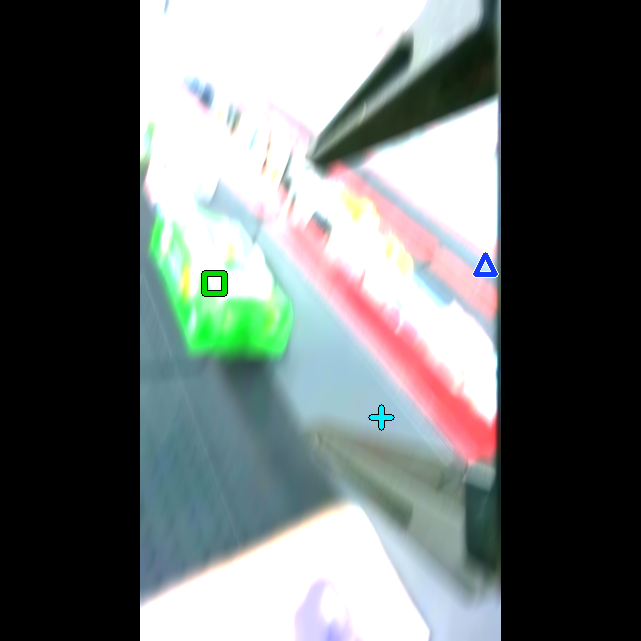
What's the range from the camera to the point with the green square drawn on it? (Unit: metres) roughly 0.340m
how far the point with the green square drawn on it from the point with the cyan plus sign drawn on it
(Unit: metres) roughly 0.214m
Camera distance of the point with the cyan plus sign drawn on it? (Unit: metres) roughly 0.297m
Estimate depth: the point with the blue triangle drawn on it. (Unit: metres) roughly 0.999m
